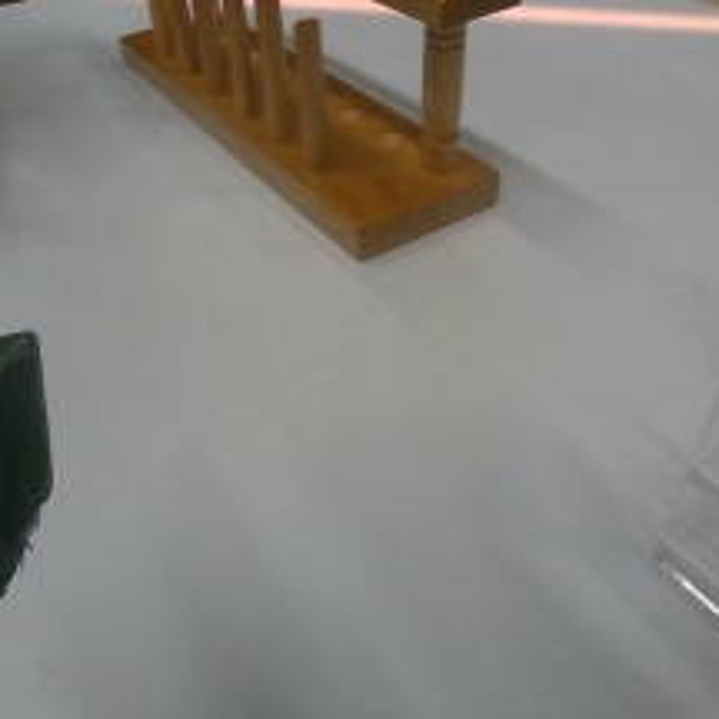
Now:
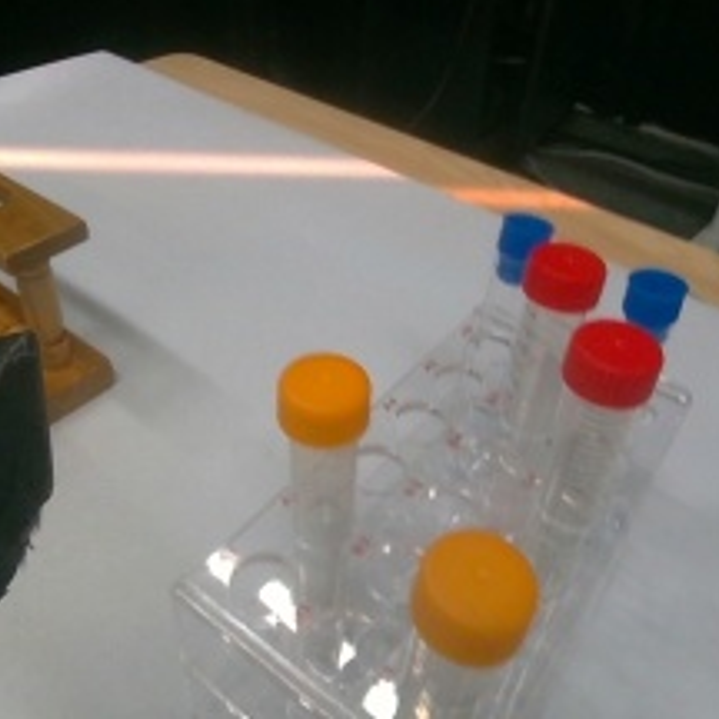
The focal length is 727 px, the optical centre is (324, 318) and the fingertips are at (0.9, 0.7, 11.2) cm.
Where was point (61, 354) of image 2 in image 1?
[450, 155]
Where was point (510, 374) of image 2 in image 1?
out of view
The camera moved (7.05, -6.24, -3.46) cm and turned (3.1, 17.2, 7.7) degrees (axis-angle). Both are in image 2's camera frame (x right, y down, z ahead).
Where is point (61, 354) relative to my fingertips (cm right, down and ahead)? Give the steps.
Same point in image 1: (450, 155)
Lens distortion: small
Corrected for the turn = (450, 155) rotated by (-3.1, -17.2, -7.7) degrees = (210, 196)
Parallax in y = 196 - 354 = -158 px
Pixels from centre = 196 - 318 = -122 px
Depth = (focal length × move down - pixels from centre × move ahead) / parallax = (727 × (-6.24) - (-122) × (-3.46)) / (-158) = (-4536.48 - 422.12) / (-158) = -4958.6 / (-158) = 31.4 cm
Right of the camera = (x - centre x) × depth / focal length = (61 - 324) × 31.4 / 727 = -11.4 cm
Down from the camera = (y - centre y) × depth / focal length = (354 - 318) × 31.4 / 727 = 1.6 cm
From the fingertips = (right, down, depth) - fingertips = (-11.4, 1.6, 31.4) - (0.9, 0.7, 11.2) = (-12.3, 0.9, 20.2) cm
If I closed now, would that point be between the fingertips? no
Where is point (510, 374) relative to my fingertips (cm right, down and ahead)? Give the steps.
Same point in image 1: out of view, so can't triangulate
Depth ≈ 22.3 cm
Right of the camera = (x - centre x) × depth / focal length = (510 - 324) × 22.3 / 727 = 5.7 cm
Down from the camera = (y - centre y) × depth / focal length = (374 - 318) × 22.3 / 727 = 1.7 cm
From the fingertips = (right, down, depth) - fingertips = (5.7, 1.7, 22.3) - (0.9, 0.7, 11.2) = (4.8, 1.0, 11.1) cm
If I closed now, would that point be between the fingertips? no
